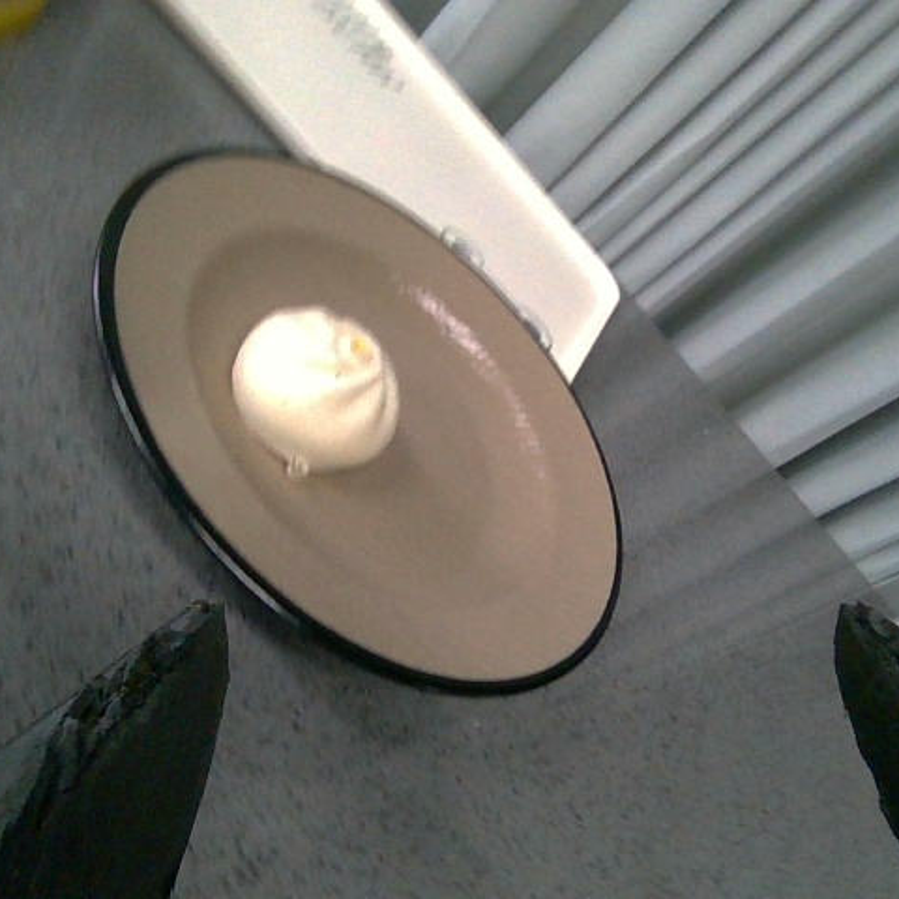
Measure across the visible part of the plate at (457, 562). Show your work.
Physical span ≈ 20.2 cm
Edges: (156, 169), (553, 675)
Apparent span = sqrt((553 - 156)^2 + (675 - 169)^2) = 643 px
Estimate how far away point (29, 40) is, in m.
0.304
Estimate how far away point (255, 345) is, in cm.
23.2
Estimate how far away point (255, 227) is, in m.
0.269
